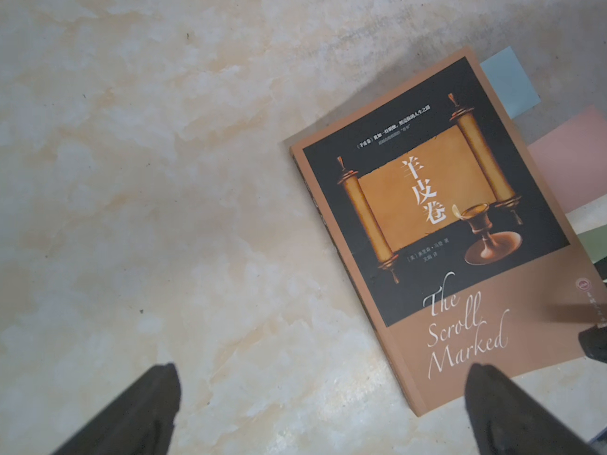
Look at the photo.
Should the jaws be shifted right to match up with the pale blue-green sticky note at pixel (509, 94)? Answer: Yes
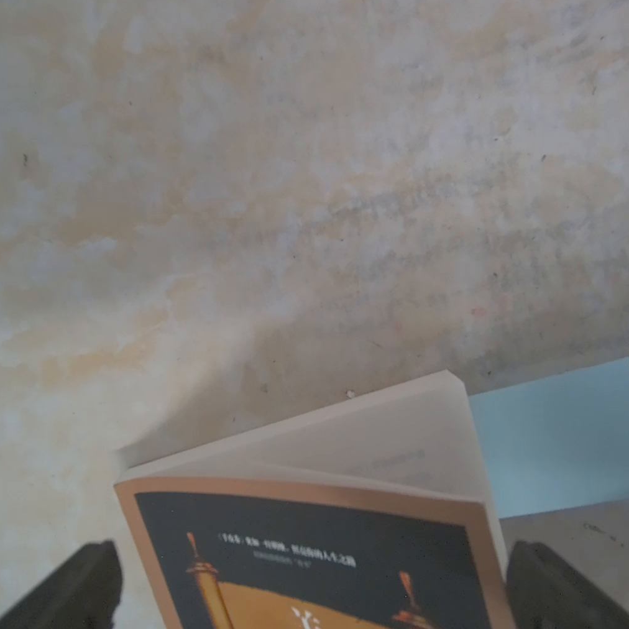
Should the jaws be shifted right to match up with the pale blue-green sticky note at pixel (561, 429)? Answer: Yes
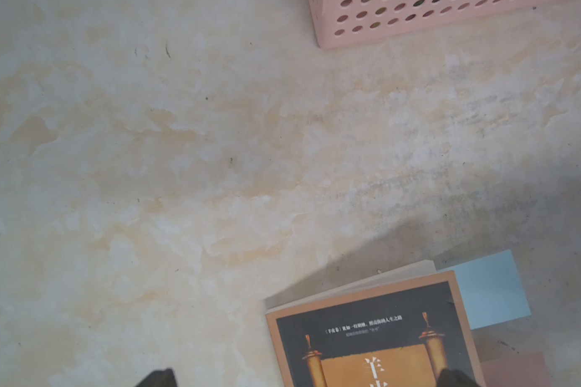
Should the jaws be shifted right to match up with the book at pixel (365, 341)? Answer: Yes
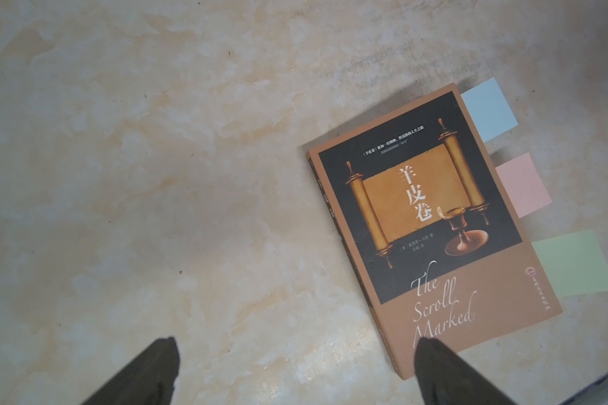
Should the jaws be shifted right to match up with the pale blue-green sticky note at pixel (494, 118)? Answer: Yes
